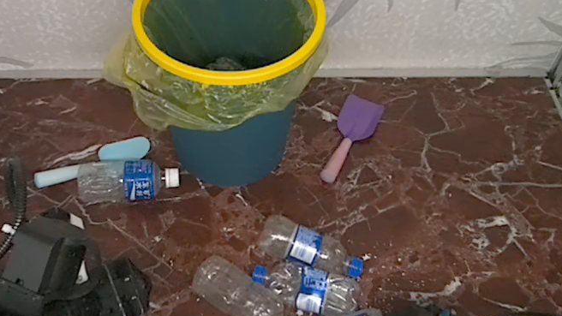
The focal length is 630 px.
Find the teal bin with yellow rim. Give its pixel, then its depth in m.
(205, 17), 1.023 m
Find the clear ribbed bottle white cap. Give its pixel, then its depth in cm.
(212, 277), 90.2 cm
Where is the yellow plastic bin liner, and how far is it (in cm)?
(188, 67), 82.5 cm
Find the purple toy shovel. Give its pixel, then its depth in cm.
(358, 119), 116.6 cm
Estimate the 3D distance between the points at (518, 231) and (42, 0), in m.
0.915
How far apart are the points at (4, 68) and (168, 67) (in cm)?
58.0
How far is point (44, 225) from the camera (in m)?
0.587
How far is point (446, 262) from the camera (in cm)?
98.5
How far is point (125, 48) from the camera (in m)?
0.912
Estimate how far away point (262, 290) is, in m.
0.913
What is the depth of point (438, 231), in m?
1.019
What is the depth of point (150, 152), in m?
1.112
